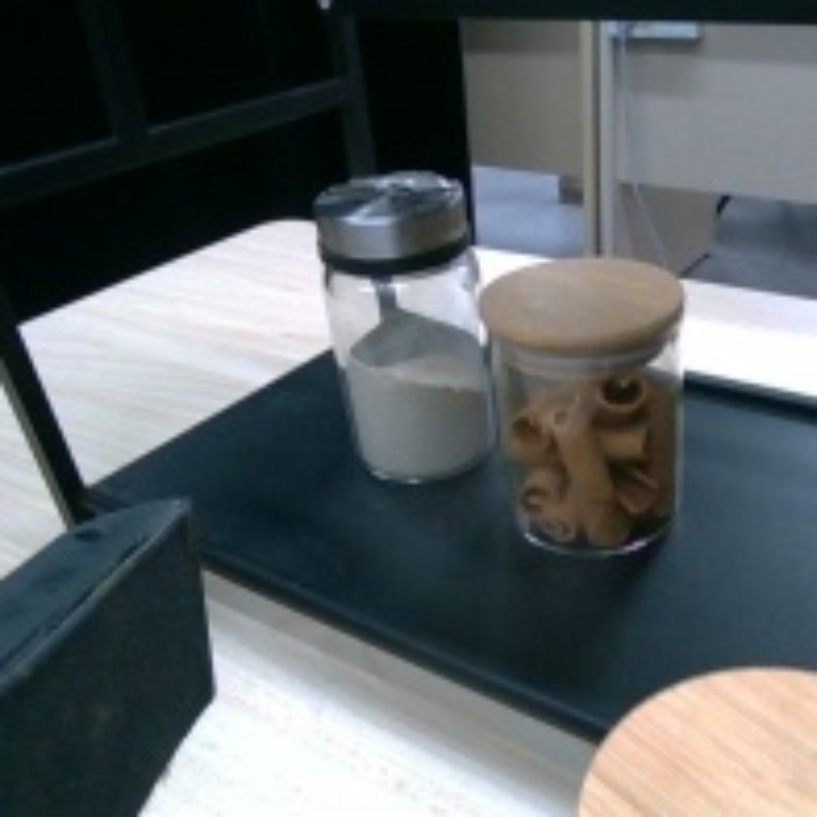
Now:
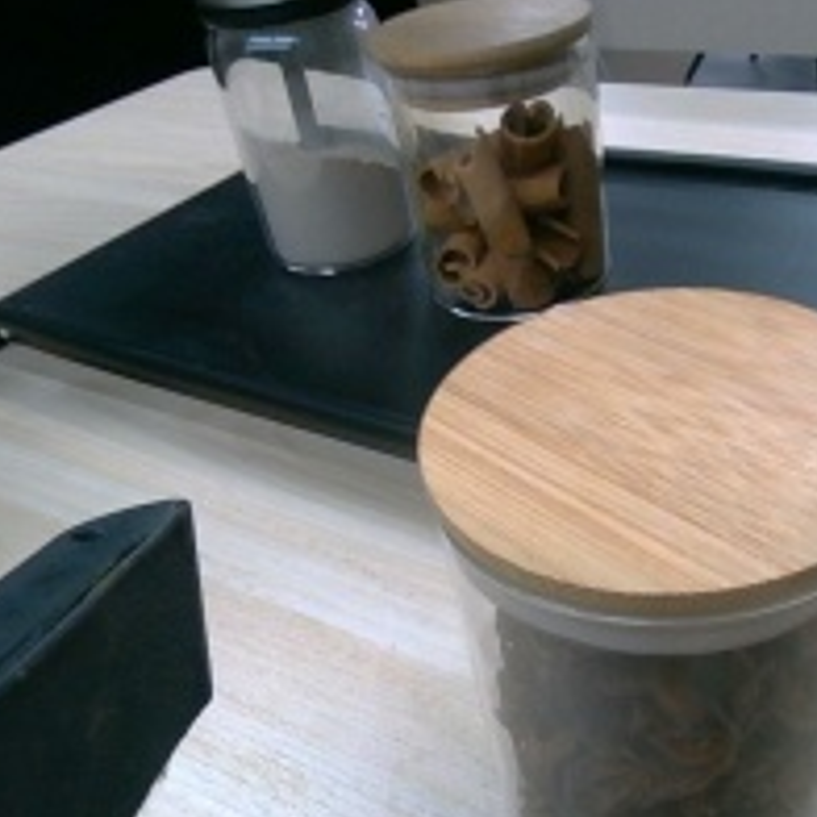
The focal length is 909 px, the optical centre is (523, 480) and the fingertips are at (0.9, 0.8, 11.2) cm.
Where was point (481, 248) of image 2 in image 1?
[563, 485]
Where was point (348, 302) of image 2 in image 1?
[431, 517]
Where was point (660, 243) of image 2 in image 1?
[720, 479]
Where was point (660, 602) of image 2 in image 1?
out of view
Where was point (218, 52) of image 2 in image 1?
[333, 285]
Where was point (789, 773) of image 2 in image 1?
out of view
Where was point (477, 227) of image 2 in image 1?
[561, 468]
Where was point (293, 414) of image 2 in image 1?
[382, 640]
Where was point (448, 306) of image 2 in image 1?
[525, 533]
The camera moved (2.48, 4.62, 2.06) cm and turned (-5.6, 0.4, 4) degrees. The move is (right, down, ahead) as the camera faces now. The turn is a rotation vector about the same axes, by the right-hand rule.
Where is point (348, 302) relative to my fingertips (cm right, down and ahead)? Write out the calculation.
Match in image 1: (431, 517)
Lens distortion: small
Without the rotation = (431, 517) rotated by (5.6, -0.4, -4) degrees = (424, 435)
Disparity in y = 435 - 302 = 133 px
Pixels from centre = 435 - 480 = -45 px
Depth = (focal length * move down - pixels from centre * move ahead) / disparity = (909 * 4.62 - (-45) * 2.06) / 133 = (4199.58 - (-92.7)) / 133 = 4292.28 / 133 = 32.3 cm
Right of the camera = (x - centre x) * depth / focal length = (348 - 523) * 32.3 / 909 = -6.2 cm
Down from the camera = (y - centre y) * depth / focal length = (302 - 480) * 32.3 / 909 = -6.3 cm
From the fingertips = (right, down, depth) - fingertips = (-6.2, -6.3, 32.3) - (0.9, 0.8, 11.2) = (-7.1, -7.1, 21.1) cm
Would the fingertips close on that exact spot? no
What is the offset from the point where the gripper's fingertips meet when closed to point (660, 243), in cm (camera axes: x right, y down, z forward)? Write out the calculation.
Match in image 1: (720, 479)
Lens distortion: small
Without the rotation = (720, 479) rotated by (5.6, -0.4, -4) degrees = (711, 376)
Disparity in y = 376 - 243 = 133 px
Pixels from centre = 376 - 480 = -104 px
Depth = (focal length * move down - pixels from centre * move ahead) / disparity = (909 * 4.62 - (-104) * 2.06) / 133 = (4199.58 - (-214.24)) / 133 = 4413.82 / 133 = 33.2 cm
Right of the camera = (x - centre x) * depth / focal length = (660 - 523) * 33.2 / 909 = 5.0 cm
Down from the camera = (y - centre y) * depth / focal length = (243 - 480) * 33.2 / 909 = -8.7 cm
From the fingertips = (right, down, depth) - fingertips = (5.0, -8.7, 33.2) - (0.9, 0.8, 11.2) = (4.1, -9.5, 22.0) cm
Would the fingertips close on that exact spot? no
